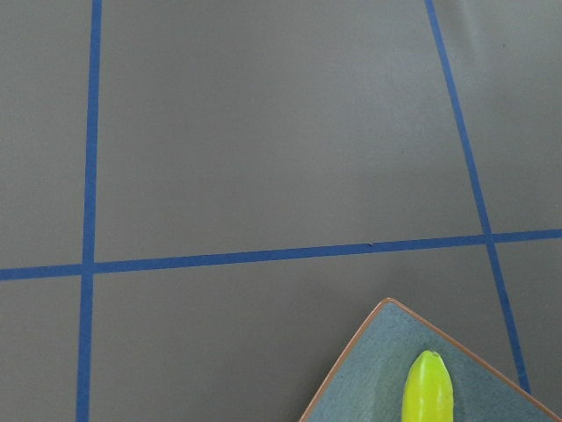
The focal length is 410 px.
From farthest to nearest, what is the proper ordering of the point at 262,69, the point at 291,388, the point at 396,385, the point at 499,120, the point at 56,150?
the point at 499,120 > the point at 262,69 > the point at 56,150 > the point at 291,388 > the point at 396,385

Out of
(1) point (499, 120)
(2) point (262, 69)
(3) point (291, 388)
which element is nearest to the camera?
(3) point (291, 388)

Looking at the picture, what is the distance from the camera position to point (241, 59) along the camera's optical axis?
17.89 inches

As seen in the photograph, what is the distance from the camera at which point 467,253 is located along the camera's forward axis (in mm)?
431

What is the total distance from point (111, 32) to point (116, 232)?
0.728ft

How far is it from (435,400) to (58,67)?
46.6cm

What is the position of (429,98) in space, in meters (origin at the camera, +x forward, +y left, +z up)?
(0.480, -0.175, 0.135)

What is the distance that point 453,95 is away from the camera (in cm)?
48.7

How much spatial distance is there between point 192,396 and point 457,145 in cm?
38.3

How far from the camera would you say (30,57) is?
41.6cm

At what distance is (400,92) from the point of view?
47.6 centimetres

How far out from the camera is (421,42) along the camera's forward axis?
0.50 m

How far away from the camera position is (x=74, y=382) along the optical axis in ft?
1.11

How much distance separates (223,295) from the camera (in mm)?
379

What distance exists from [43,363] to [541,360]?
1.535 ft

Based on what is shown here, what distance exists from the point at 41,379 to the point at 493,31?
0.63 meters

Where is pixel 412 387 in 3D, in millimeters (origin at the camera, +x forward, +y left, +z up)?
(320, -103, -137)

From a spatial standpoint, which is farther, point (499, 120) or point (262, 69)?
point (499, 120)

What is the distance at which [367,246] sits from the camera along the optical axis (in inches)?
16.35

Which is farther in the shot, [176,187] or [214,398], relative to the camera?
[176,187]

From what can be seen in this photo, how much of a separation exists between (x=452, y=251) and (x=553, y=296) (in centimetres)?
12.0

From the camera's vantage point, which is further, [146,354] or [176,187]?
[176,187]

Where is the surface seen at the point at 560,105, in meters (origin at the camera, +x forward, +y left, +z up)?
(0.509, -0.351, 0.135)
